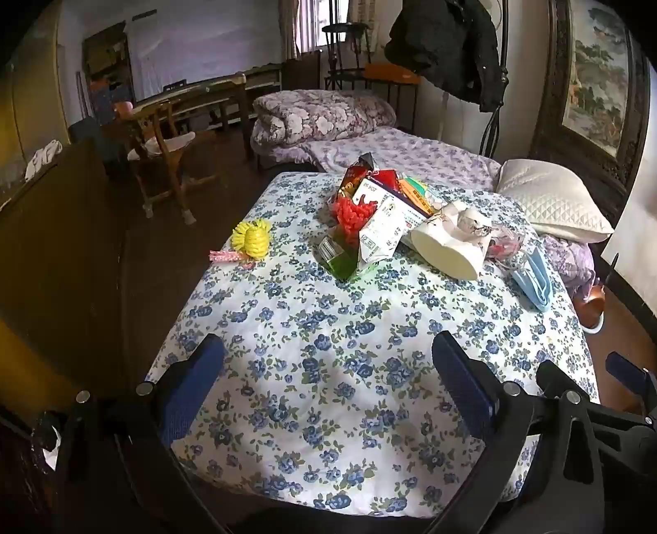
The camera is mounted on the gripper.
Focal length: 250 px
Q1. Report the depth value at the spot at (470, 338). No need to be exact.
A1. 21 cm

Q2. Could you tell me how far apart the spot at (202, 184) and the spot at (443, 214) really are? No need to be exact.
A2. 175 cm

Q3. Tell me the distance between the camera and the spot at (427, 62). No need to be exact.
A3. 70 cm

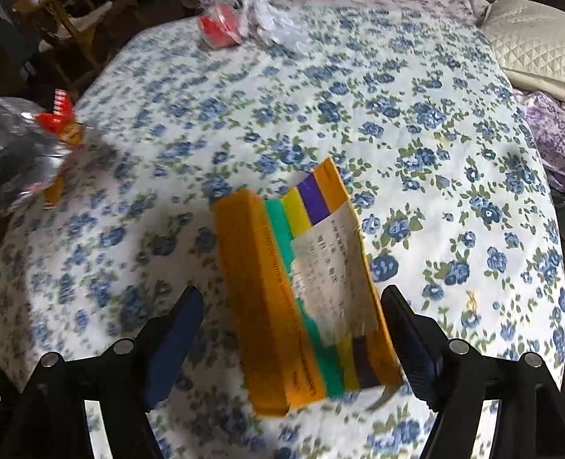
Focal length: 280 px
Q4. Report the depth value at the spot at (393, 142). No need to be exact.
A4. 17 cm

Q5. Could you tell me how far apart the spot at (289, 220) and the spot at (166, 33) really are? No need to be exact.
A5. 35 cm

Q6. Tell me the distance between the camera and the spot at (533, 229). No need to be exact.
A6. 12 cm

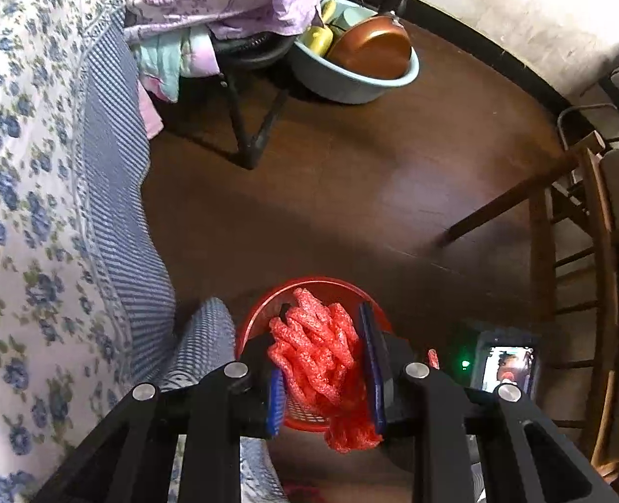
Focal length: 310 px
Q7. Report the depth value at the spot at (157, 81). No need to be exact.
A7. 37 cm

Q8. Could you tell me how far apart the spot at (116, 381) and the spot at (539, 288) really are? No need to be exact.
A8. 52 cm

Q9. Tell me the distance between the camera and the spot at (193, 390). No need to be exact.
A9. 7 cm

